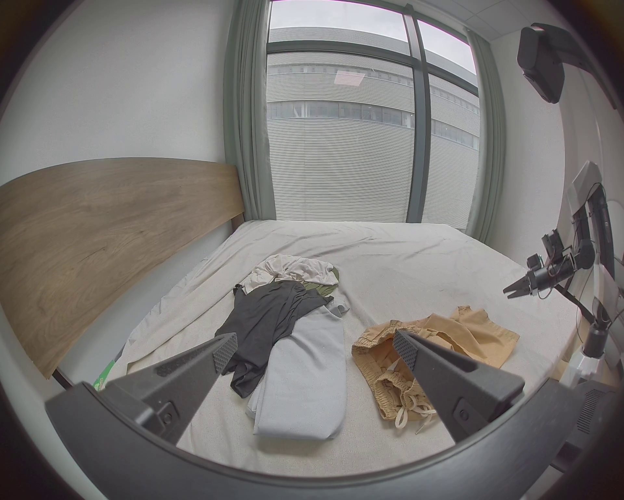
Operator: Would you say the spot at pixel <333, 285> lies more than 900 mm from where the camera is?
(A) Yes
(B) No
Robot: (B) No
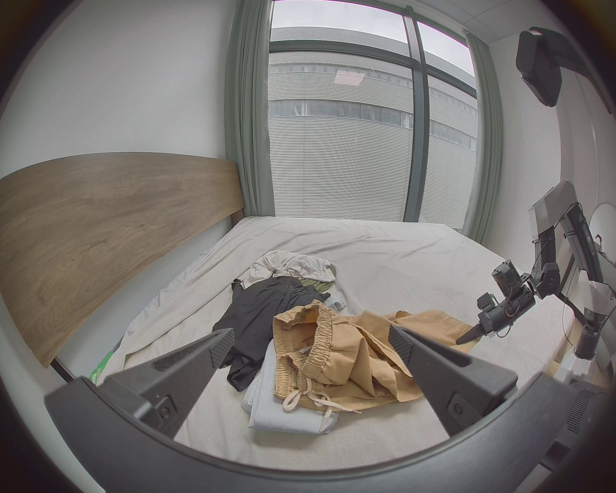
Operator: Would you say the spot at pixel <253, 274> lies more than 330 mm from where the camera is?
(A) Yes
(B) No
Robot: (A) Yes
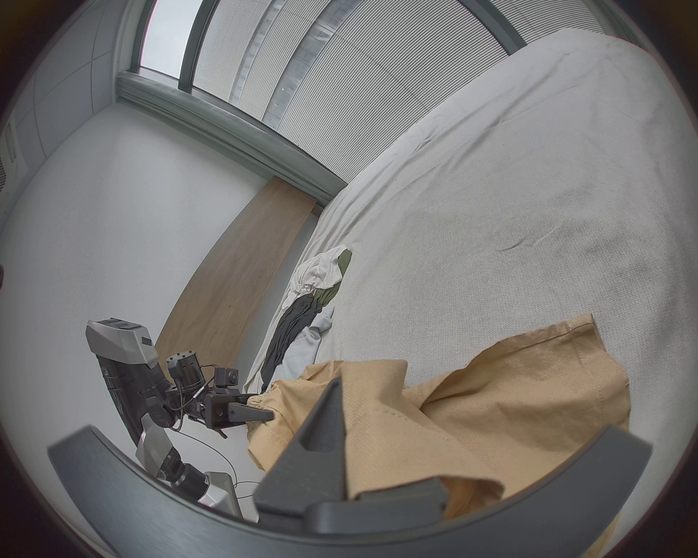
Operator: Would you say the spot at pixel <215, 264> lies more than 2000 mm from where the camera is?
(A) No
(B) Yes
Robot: (A) No
